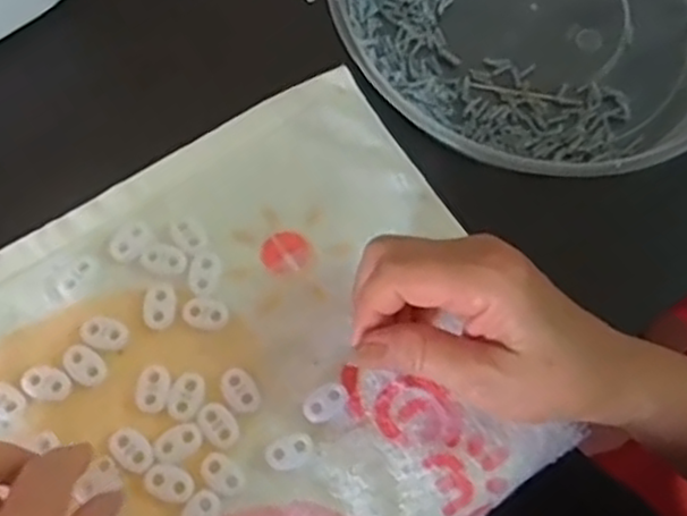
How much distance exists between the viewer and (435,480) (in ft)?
1.209

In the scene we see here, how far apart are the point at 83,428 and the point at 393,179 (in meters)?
0.192

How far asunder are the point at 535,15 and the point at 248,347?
0.249 m

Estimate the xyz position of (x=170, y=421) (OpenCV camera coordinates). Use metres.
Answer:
(-0.079, 0.074, 0.366)

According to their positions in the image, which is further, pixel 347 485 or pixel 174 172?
pixel 174 172

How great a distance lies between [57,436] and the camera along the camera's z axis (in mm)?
362

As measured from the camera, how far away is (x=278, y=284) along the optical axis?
0.393 m

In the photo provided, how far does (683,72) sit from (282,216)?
0.241m

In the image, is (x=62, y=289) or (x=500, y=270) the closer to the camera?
(x=500, y=270)

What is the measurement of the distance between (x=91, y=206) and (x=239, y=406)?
12.8 centimetres

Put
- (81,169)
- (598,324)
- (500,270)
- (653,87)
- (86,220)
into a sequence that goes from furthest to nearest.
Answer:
(81,169) > (653,87) > (86,220) > (598,324) > (500,270)

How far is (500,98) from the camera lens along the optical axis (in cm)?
43.5

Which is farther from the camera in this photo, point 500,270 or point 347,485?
point 347,485

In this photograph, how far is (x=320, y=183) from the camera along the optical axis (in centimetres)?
40.8

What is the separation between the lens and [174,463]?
35.9 centimetres

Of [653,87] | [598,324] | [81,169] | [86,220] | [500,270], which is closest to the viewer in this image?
[500,270]

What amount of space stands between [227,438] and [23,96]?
25.6cm

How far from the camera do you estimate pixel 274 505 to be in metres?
0.359

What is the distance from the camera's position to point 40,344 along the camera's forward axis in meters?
0.375

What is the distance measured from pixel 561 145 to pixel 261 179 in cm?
16.0

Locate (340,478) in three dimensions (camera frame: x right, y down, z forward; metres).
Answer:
(-0.001, 0.100, 0.366)

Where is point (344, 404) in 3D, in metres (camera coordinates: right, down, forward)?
(0.000, 0.068, 0.373)

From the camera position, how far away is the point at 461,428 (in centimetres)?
37.6
